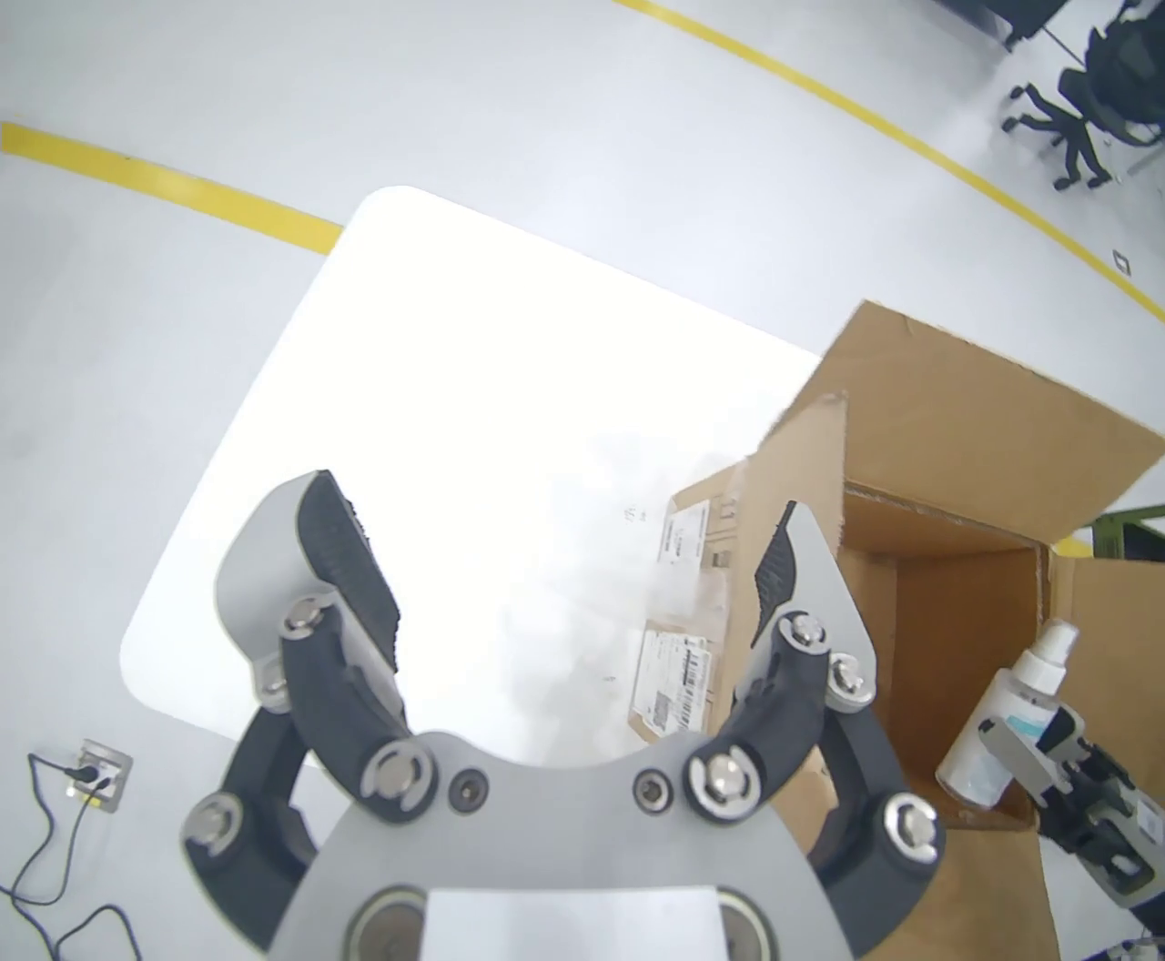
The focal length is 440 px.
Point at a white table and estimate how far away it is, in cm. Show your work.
Location: (437, 438)
Edge pixels: (236, 417), (643, 605)
Size in the image = √((643 - 236)² + (605 - 417)²) = 448 px
Physical size ≈ 45.0 cm
Depth = focal length × physical size / size in the image = 440 × 45.0 / 448 = 44.2 cm
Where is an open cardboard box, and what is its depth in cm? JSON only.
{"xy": [947, 428], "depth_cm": 28.8}
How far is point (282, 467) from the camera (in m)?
0.413
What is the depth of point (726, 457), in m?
0.497
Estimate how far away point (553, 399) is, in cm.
47.5
